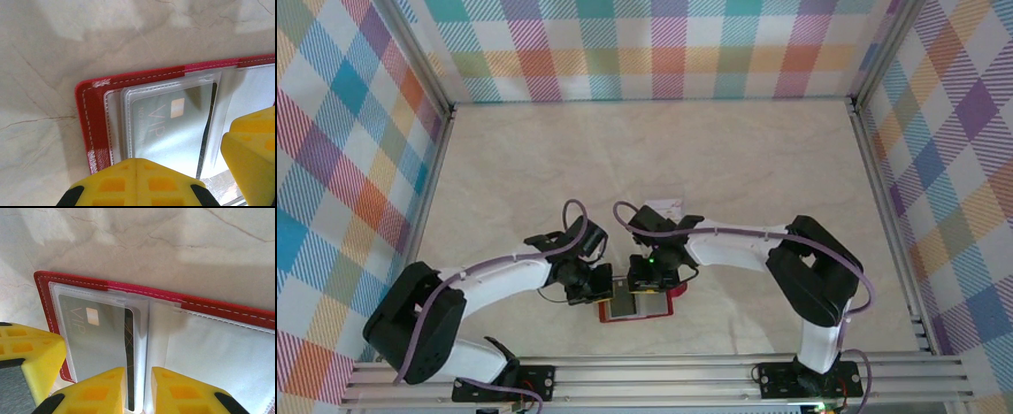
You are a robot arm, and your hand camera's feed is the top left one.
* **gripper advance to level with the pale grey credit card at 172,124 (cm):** 2.0
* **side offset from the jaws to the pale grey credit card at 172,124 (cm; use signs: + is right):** 2.2
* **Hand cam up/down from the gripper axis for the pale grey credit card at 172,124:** up
